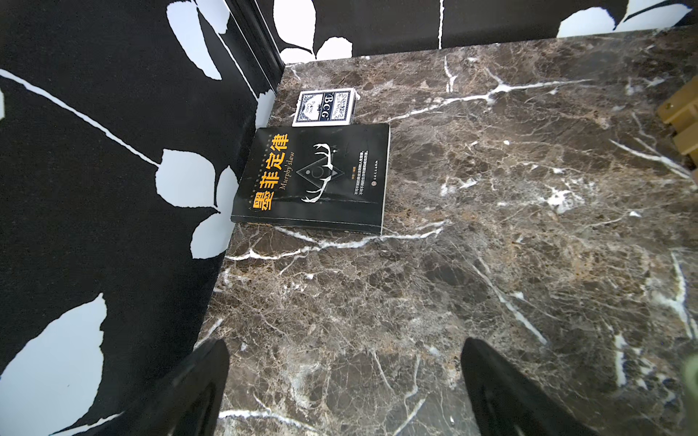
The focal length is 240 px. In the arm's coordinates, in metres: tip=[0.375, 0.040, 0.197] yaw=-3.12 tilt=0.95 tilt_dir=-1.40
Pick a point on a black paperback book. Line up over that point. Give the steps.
Black paperback book: at (316, 171)
Spot straight below the gripper: (379, 344)
Gap right in the picture: about -0.070 m
Gap up in the picture: about 0.198 m
Picture right, in the arm's axes = (cos(yaw), sin(yaw)) = (cos(-3.12), sin(-3.12)) = (-1.000, -0.022)
Picture up, in the arm's axes = (-sin(yaw), cos(yaw)) = (0.022, -1.000)
Move = gap right * picture right + gap up * picture up = -0.070 * (-1.000, -0.022) + 0.198 * (0.022, -1.000) = (0.074, -0.196) m
New position = tip + move = (0.375, 0.040) + (0.074, -0.196) = (0.449, -0.156) m
Distance to move = sqrt(0.074^2 + (-0.196)^2) = 0.210 m
Lined up before moving (within 0.02 m)? 0.210 >= 0.02, so no
